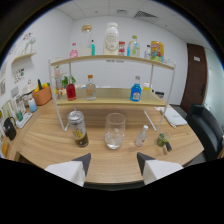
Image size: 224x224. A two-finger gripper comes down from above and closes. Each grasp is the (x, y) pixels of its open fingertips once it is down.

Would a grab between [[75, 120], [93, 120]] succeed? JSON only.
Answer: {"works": false, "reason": "finger_hits_object"}

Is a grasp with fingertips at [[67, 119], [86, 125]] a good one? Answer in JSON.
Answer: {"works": true}

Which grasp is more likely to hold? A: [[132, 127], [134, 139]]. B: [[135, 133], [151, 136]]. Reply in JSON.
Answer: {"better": "B", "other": "misses"}

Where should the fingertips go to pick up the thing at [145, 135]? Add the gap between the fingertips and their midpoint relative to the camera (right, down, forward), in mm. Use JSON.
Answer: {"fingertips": [[136, 132], [151, 133]], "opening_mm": 61, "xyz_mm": [120, 79, 312]}

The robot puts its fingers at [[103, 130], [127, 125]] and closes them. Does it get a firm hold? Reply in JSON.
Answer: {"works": true}

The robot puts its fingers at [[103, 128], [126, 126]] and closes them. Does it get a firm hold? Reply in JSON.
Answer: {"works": true}

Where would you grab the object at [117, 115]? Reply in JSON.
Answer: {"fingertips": [[102, 124], [127, 126]]}

